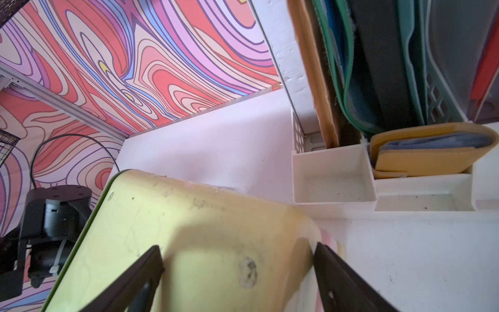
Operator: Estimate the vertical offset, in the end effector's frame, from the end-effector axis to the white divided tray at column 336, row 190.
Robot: Down: 3.0 inches
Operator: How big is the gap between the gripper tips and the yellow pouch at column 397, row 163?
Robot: Roughly 7.1 inches
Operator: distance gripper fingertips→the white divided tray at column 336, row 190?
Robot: Roughly 9.0 inches
